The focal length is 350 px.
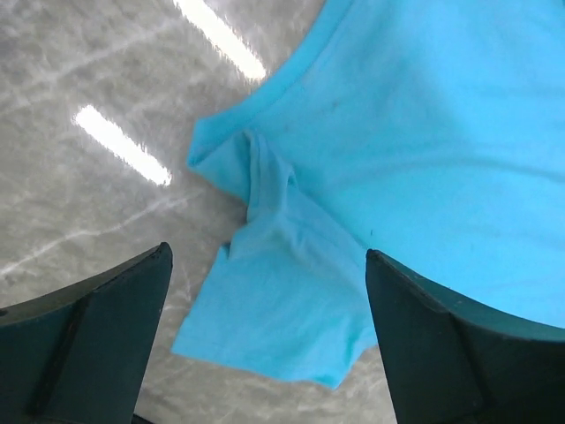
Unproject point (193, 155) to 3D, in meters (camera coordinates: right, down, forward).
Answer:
(-0.062, -0.042, 0.244)

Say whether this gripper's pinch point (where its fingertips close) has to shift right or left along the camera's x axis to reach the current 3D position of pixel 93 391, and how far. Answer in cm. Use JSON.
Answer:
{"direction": "left", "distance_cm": 4.3}

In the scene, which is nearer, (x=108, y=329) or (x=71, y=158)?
(x=108, y=329)

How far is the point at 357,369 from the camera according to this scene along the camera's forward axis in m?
0.341

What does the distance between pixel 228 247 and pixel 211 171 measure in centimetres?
6.2

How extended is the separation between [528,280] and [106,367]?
1.263ft

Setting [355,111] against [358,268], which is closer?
[355,111]

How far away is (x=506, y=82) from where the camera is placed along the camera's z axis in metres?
0.267

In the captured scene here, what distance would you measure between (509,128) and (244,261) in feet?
0.797

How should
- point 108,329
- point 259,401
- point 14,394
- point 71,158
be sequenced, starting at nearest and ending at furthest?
point 14,394
point 108,329
point 71,158
point 259,401

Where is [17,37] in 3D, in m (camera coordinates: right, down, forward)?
(-0.158, -0.106, 0.205)

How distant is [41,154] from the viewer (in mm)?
229

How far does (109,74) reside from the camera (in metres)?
0.220

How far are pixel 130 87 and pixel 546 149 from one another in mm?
335

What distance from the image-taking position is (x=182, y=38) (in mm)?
220

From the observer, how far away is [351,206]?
27.8cm

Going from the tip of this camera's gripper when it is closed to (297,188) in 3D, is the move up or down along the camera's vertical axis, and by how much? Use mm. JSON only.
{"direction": "up", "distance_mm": 37}

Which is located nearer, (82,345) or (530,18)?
(82,345)

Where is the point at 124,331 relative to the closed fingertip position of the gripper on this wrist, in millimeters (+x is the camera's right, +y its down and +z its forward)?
(-42, 18, -44)

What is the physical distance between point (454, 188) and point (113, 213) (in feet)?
0.892

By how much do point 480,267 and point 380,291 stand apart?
249 millimetres

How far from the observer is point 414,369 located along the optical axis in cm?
9.4

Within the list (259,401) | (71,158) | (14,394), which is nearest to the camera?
(14,394)

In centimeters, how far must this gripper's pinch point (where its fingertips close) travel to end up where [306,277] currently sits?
15.2

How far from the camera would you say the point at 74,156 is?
0.763 feet

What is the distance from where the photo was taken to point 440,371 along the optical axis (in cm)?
7.9

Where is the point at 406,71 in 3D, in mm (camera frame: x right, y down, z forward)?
(92, -104, 251)
